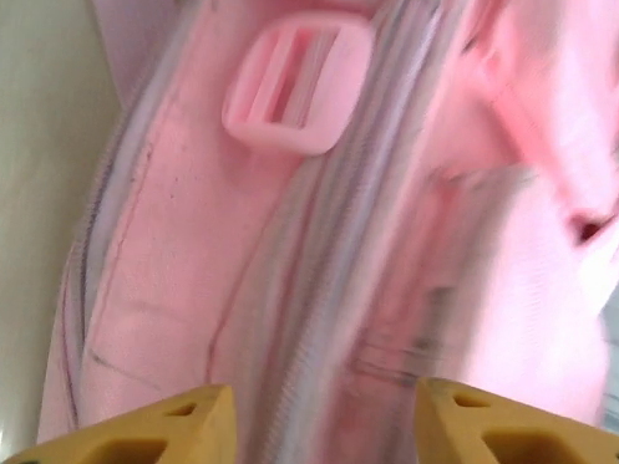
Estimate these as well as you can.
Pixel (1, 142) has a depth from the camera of 132 millimeters.
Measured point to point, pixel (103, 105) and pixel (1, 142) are 30 millimeters apart.
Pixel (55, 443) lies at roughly 71 millimeters from the camera.
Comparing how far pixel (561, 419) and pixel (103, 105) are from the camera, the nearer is pixel (561, 419).
